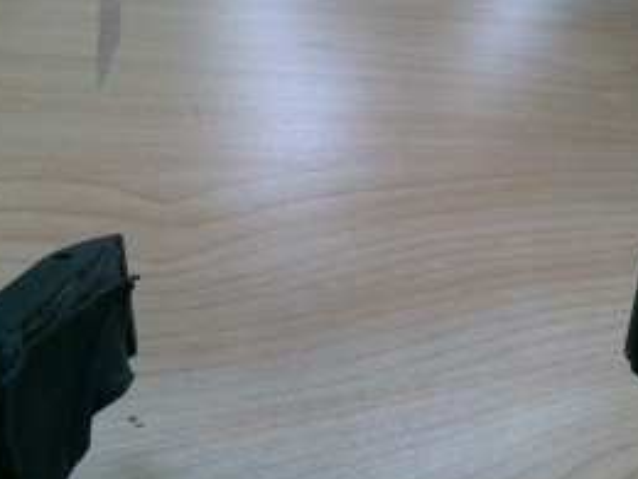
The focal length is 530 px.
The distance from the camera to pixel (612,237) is 0.199 m.
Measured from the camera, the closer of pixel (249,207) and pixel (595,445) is pixel (595,445).
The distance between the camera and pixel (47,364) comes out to 0.067 m.
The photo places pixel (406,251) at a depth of 0.174 m.
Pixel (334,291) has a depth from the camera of 0.158 m.
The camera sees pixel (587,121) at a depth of 0.259 m.
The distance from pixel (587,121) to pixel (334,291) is 0.178 m.
